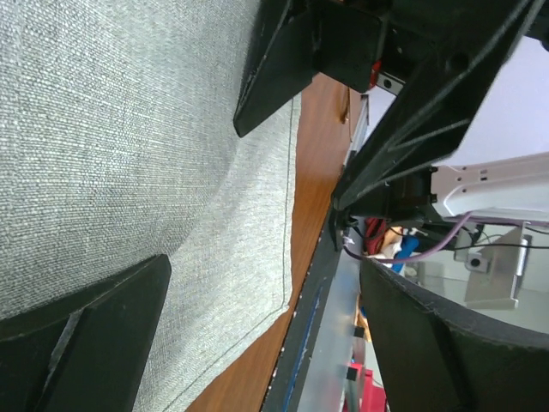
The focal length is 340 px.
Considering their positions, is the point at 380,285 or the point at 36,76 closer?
the point at 36,76

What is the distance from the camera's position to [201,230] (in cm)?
17.8

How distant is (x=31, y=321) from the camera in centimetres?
7.7

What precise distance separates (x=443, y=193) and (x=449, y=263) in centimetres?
299.1

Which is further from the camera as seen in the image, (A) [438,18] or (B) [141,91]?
(A) [438,18]

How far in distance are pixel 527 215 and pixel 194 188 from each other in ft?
2.506

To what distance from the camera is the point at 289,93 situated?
0.218 metres

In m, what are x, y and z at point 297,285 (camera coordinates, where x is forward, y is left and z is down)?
(0.373, -0.019, 0.085)

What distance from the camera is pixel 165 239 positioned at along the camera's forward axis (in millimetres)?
152

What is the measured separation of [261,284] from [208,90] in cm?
15.4

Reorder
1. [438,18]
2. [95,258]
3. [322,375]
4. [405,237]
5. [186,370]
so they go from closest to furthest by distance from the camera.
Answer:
1. [95,258]
2. [438,18]
3. [186,370]
4. [322,375]
5. [405,237]

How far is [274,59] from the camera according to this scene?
19.0 centimetres

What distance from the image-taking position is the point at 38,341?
0.069 meters

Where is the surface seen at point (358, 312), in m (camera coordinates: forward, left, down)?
(0.903, -0.214, 0.279)

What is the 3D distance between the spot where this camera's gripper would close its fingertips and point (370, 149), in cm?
7.2

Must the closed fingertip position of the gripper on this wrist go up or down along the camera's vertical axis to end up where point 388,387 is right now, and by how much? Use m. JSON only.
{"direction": "down", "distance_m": 0.035}

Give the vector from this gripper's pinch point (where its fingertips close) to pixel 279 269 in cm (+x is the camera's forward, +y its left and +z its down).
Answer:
(15.1, -0.7, 2.9)

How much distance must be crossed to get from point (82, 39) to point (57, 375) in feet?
0.320

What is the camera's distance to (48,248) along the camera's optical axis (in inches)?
3.98

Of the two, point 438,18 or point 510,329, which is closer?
point 510,329

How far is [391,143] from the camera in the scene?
0.510 ft

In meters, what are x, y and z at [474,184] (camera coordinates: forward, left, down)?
(0.437, -0.256, -0.032)

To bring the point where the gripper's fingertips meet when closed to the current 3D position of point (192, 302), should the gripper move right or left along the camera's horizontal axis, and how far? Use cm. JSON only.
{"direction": "left", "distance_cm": 3.8}

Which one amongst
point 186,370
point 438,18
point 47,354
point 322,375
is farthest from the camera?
point 322,375

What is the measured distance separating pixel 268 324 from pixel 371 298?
6.81 inches

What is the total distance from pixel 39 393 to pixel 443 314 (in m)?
0.094

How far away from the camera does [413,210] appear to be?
487 millimetres
